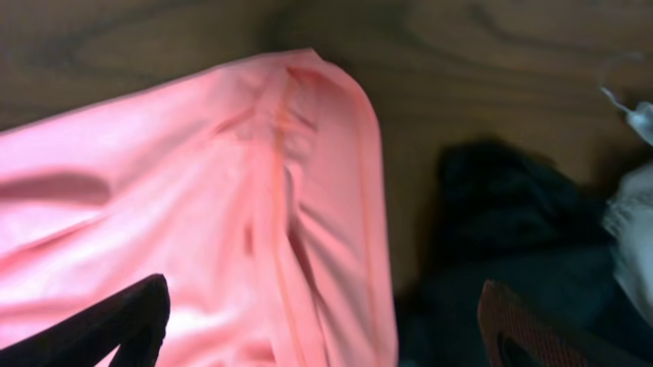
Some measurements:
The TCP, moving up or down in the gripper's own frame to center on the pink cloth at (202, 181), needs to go 23 millimeters down.
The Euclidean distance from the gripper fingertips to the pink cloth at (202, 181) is 158 millimeters.
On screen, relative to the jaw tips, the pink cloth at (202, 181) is higher.
